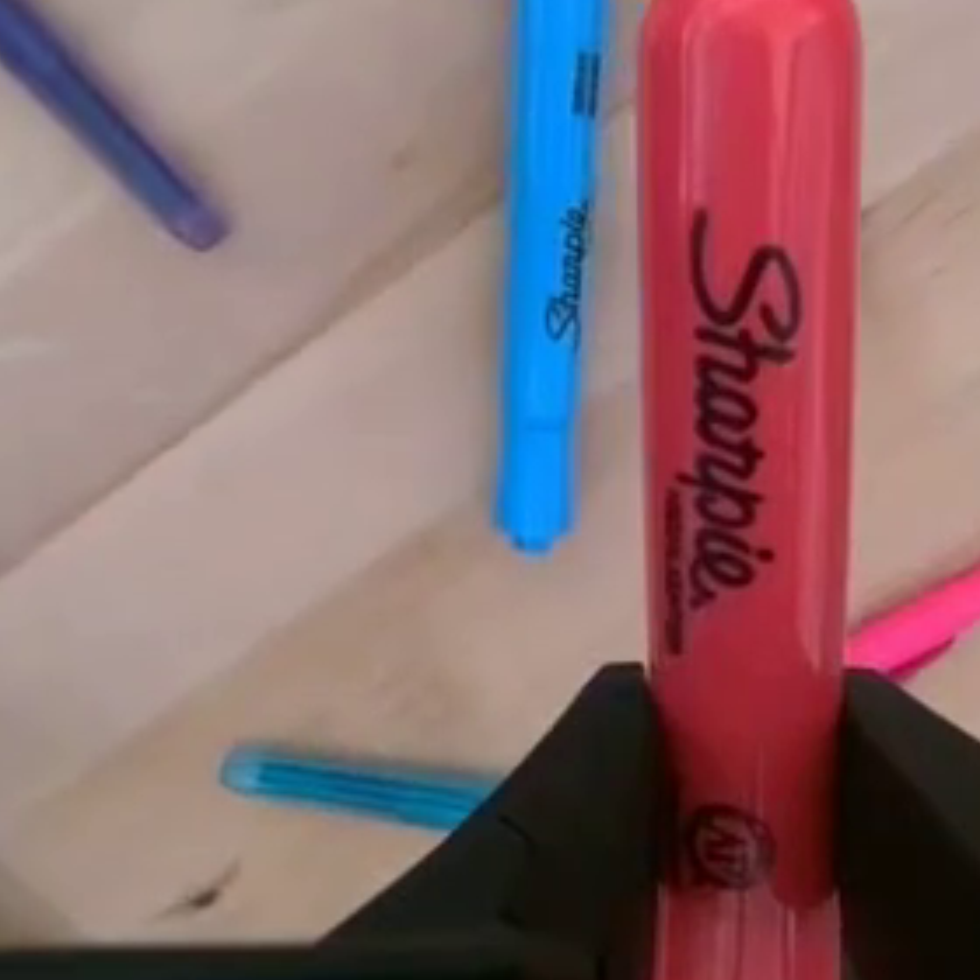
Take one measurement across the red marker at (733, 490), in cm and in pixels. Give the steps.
Physical size ≈ 1.5 cm
Opposite edges: (649, 490), (845, 490)
Size in the image = 845 - 649 = 196 px
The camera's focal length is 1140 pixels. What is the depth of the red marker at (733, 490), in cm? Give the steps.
Distance = focal length · physical size / size in the image = 1140 · 1.5 / 196 = 8.7 cm
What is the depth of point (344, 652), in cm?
26.5
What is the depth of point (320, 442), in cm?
24.6
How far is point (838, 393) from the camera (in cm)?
8.8
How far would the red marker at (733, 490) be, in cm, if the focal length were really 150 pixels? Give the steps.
Distance = focal length · physical size / size in the image = 150 · 1.5 / 196 = 1.1 cm
